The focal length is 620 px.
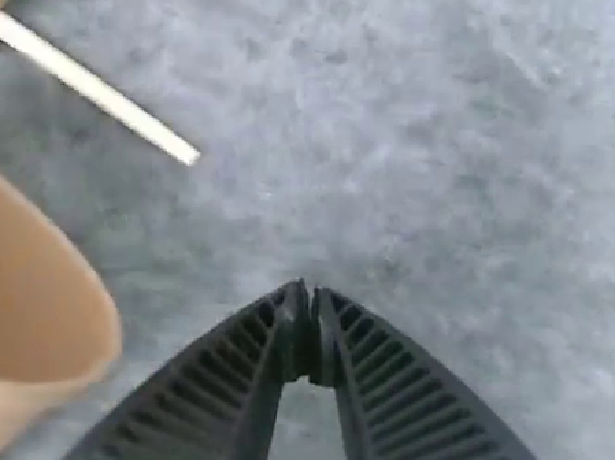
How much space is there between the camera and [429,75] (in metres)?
0.171

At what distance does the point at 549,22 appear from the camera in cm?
17.9

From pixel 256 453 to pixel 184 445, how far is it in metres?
0.019

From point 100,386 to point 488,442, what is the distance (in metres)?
0.095

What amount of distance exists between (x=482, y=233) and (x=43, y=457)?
11.9 centimetres

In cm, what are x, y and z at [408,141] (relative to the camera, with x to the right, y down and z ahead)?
(2.8, -2.4, 16.7)

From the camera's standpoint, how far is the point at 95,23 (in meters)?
0.164

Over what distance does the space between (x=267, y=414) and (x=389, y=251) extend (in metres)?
0.062

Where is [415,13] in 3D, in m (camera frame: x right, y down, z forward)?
(0.031, -0.062, 0.174)

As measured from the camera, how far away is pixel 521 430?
157mm

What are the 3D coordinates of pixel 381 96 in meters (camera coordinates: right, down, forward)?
(0.020, -0.037, 0.168)

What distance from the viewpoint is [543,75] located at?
175 mm

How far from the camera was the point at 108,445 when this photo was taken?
0.089 metres

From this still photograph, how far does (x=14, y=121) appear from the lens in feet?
0.517

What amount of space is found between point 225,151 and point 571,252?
3.86 inches

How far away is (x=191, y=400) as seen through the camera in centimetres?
10.0

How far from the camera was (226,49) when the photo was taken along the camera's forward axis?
16.6cm

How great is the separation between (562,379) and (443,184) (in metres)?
0.060
